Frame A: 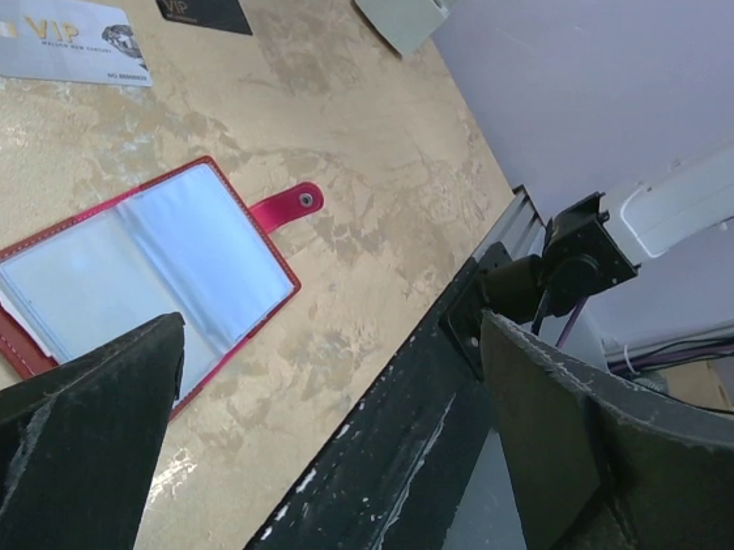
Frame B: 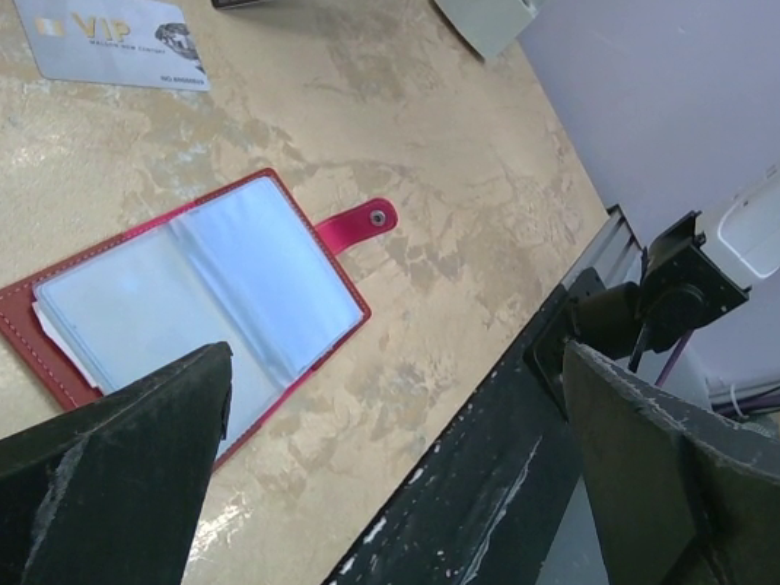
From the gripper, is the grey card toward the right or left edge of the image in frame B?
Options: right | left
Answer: left
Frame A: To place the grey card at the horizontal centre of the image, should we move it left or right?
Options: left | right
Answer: right
